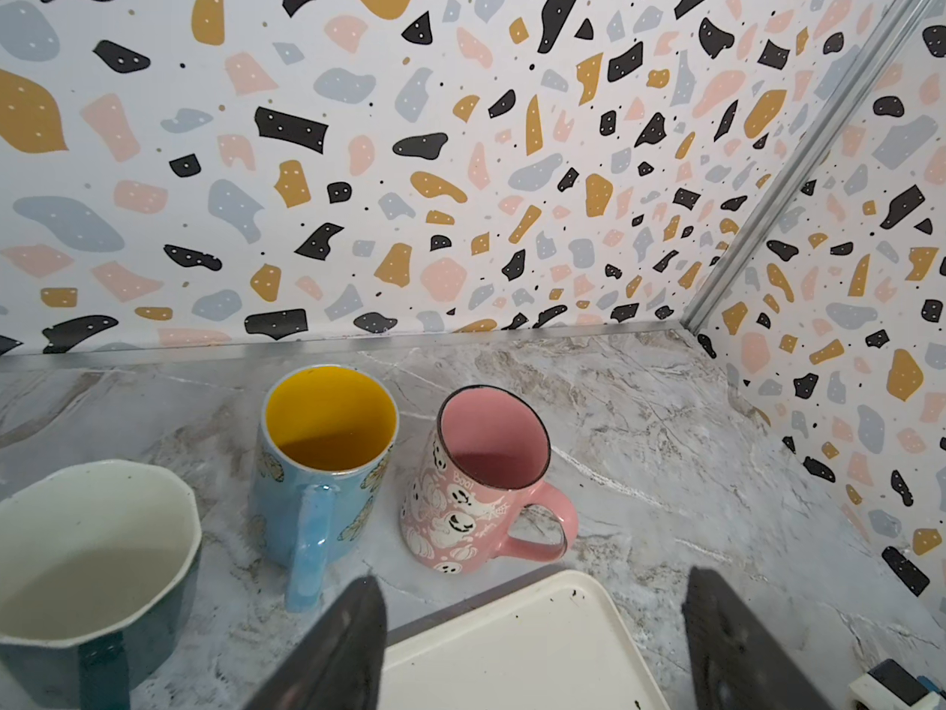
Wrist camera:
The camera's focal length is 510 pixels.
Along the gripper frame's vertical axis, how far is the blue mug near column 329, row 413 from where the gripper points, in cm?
down by 13.6
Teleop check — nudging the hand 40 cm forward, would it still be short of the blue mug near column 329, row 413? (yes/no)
No.
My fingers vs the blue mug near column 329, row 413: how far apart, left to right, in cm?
left by 14.8
